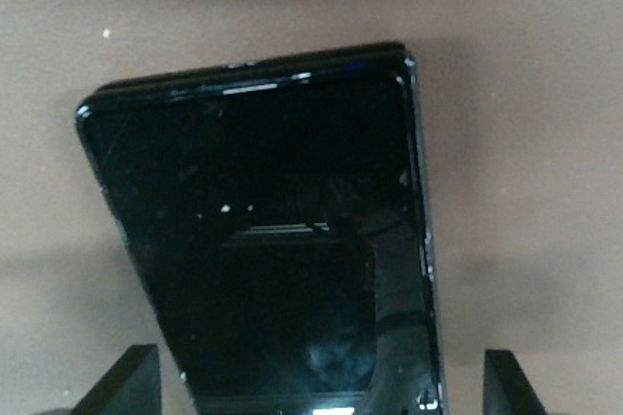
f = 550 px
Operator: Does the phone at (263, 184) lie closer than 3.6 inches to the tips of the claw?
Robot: yes
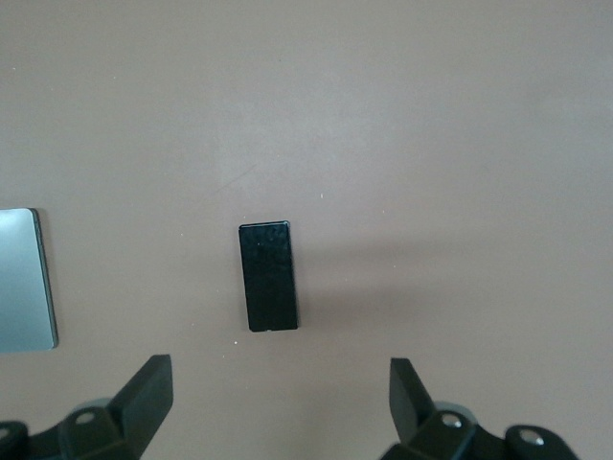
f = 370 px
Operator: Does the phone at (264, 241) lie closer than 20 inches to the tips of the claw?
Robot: yes
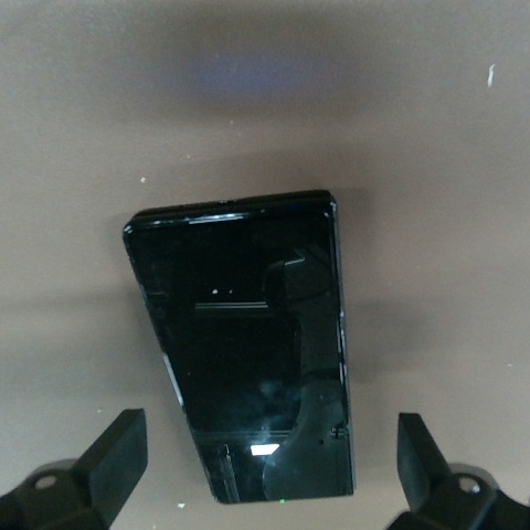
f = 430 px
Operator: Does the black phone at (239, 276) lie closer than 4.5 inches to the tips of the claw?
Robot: yes
